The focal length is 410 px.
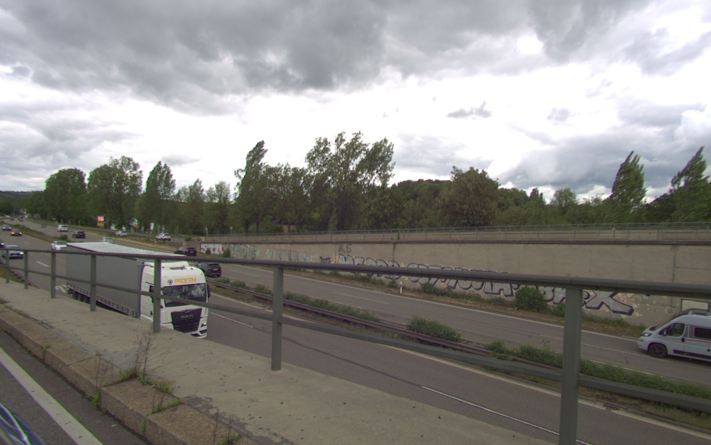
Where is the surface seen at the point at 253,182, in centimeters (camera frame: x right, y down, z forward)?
(-1782, -691, 7164)

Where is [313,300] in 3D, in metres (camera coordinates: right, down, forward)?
(-3.46, 6.24, 34.01)

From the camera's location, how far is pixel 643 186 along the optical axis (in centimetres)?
4111

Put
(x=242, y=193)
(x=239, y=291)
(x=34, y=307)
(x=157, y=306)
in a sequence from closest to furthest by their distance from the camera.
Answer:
(x=34, y=307)
(x=157, y=306)
(x=239, y=291)
(x=242, y=193)

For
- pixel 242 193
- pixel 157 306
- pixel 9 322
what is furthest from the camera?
pixel 242 193

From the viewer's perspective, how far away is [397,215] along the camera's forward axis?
54.6 meters

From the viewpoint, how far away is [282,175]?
223ft

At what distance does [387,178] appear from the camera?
6724 cm

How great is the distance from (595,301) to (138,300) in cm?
2957

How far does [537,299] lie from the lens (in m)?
31.7

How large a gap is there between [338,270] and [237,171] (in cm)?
3628

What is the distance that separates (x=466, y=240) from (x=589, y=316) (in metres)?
11.0

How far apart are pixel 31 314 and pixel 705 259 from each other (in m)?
33.1

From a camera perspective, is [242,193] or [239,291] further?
[242,193]

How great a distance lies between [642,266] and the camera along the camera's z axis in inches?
1099

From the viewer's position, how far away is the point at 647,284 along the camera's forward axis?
27719mm

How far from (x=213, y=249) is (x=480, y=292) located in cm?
4472

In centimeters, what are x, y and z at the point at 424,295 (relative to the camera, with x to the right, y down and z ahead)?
(619, 642, 3749)

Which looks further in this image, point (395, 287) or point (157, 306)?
point (395, 287)

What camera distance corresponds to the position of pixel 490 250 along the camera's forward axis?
34592mm

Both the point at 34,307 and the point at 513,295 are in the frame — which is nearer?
the point at 34,307

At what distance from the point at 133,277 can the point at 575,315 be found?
2901cm

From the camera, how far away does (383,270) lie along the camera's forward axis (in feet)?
137
